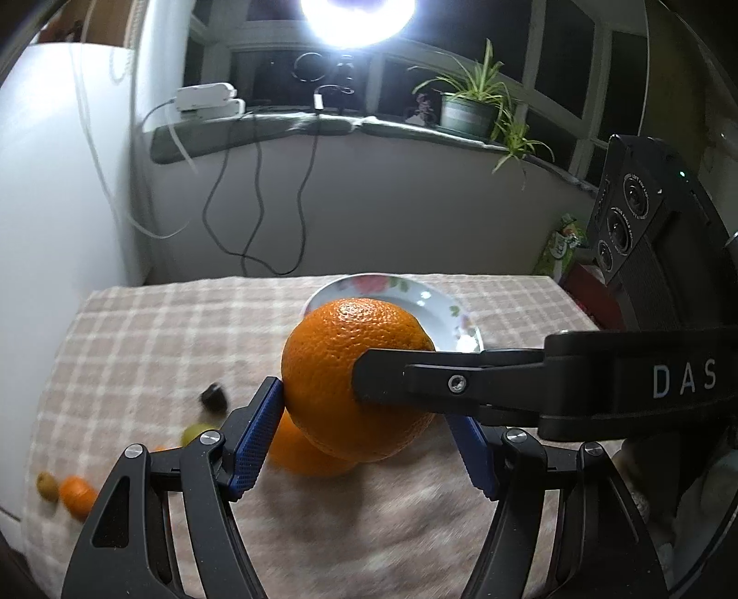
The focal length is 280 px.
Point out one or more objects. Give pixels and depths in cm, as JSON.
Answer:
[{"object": "big round orange", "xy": [346, 378], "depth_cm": 10.0}]

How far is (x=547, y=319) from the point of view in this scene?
373 mm

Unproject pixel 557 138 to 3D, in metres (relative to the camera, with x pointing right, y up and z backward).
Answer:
(1.307, 1.139, -1.327)

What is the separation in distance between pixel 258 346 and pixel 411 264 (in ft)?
1.821

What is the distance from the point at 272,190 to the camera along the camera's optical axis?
0.514m

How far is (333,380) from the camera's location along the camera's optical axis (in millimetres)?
100

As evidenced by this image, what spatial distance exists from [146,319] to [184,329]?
6.2 centimetres

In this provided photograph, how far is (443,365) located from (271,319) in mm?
254

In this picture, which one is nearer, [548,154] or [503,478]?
[503,478]

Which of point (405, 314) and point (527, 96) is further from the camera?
point (527, 96)

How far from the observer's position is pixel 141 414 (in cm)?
18.0

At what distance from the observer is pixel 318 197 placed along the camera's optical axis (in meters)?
0.562

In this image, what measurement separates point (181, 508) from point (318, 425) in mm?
153

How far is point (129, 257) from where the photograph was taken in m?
0.427

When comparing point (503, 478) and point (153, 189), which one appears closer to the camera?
point (503, 478)

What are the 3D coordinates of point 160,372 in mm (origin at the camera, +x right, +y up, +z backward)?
(-197, -64, -217)

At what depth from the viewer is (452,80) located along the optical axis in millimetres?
531

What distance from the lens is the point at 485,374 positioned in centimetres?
6.3
